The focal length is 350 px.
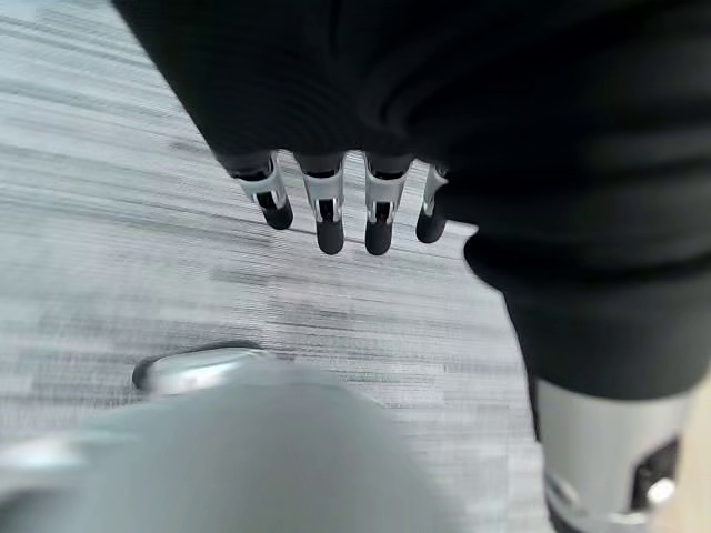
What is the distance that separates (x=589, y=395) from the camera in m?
0.061

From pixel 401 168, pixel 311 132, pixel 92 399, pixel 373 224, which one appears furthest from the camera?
pixel 92 399

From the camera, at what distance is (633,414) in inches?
2.30

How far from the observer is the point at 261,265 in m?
0.545

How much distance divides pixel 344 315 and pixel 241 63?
51.9 cm

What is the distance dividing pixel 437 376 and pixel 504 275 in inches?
23.07

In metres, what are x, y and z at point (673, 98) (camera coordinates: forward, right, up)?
(0.039, 0.036, 0.022)

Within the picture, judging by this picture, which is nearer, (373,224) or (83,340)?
(373,224)

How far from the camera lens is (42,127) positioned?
47.5 cm

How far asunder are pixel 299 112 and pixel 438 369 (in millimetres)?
592

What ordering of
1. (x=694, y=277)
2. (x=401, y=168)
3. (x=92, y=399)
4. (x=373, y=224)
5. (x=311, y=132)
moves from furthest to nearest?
(x=92, y=399) → (x=373, y=224) → (x=401, y=168) → (x=311, y=132) → (x=694, y=277)

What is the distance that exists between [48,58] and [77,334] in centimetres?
39.3

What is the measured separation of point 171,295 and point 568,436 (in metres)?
0.536

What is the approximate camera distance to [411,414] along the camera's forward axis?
59.3 cm

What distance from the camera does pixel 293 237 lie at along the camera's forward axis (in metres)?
0.565

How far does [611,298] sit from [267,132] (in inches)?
3.05

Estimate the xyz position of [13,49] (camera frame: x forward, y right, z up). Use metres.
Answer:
(0.470, -0.485, 0.330)

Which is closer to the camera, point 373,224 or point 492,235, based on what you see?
point 492,235

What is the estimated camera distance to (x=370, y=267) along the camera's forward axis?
0.595 metres

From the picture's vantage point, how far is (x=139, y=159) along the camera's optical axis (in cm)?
50.9

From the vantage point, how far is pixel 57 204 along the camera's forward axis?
0.472 metres

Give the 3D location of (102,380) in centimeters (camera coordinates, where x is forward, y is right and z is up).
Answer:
(46.5, -34.7, -12.5)

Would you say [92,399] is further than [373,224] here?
Yes
